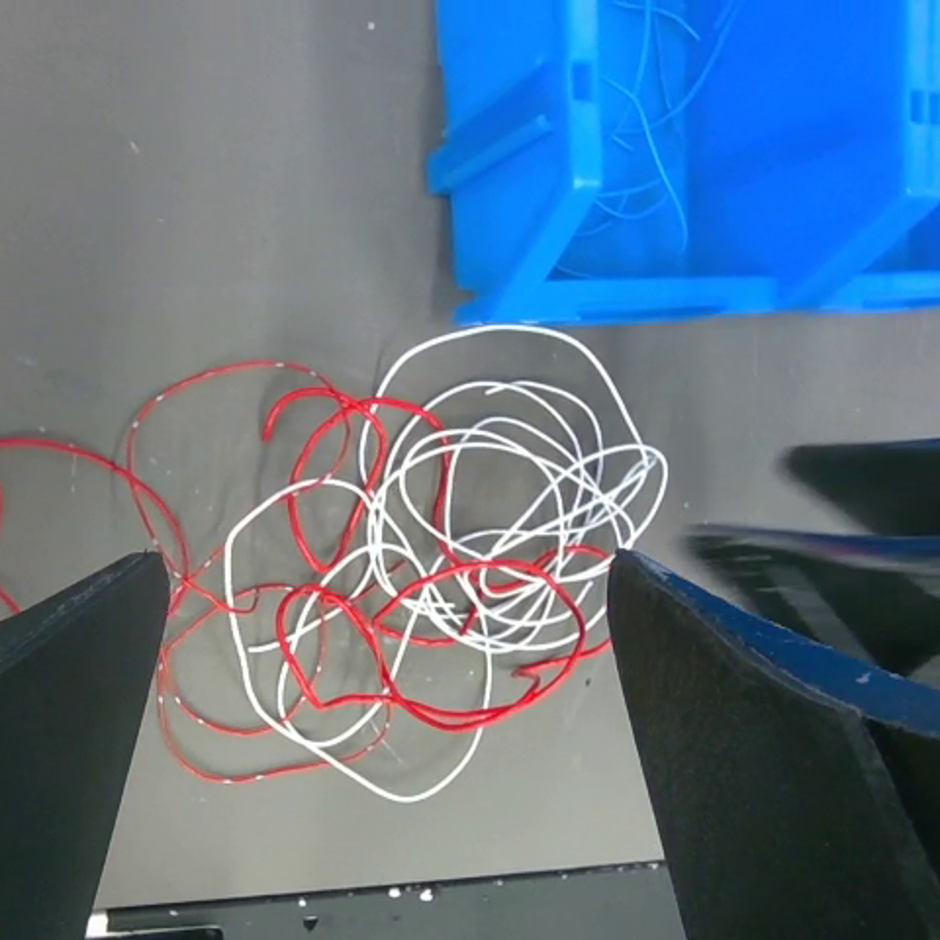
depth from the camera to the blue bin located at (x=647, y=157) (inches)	14.2
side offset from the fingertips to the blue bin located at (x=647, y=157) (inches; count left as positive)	-4.9
